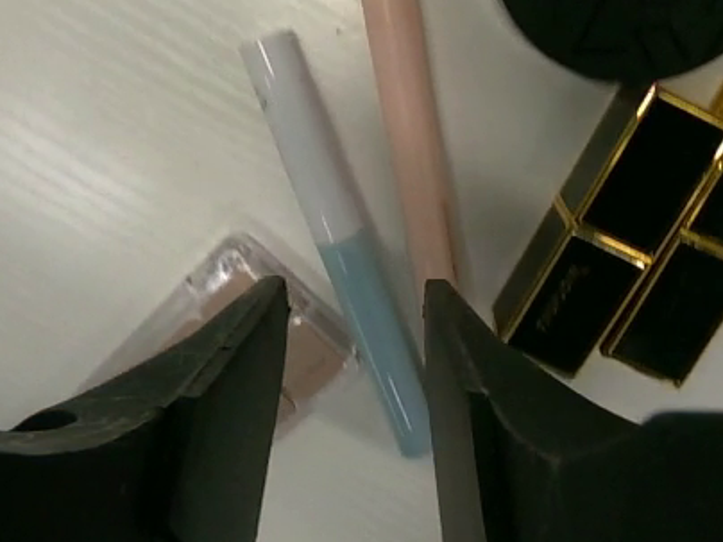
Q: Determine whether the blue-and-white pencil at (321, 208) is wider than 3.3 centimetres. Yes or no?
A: No
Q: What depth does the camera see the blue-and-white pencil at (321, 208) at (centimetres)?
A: That's 18.9 centimetres.
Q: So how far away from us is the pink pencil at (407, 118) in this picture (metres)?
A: 0.180 metres, roughly.
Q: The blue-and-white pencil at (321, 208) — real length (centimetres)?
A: around 12.6 centimetres
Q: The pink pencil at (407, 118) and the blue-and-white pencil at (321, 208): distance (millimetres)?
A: They're about 33 millimetres apart.
